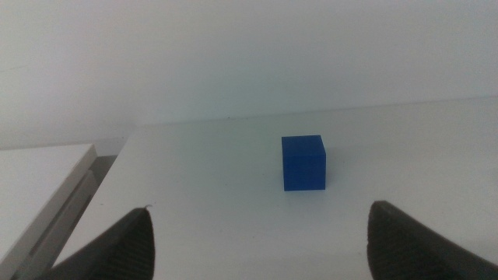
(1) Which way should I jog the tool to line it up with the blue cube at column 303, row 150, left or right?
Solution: Right
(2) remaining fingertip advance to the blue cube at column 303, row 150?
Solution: 27.6 cm
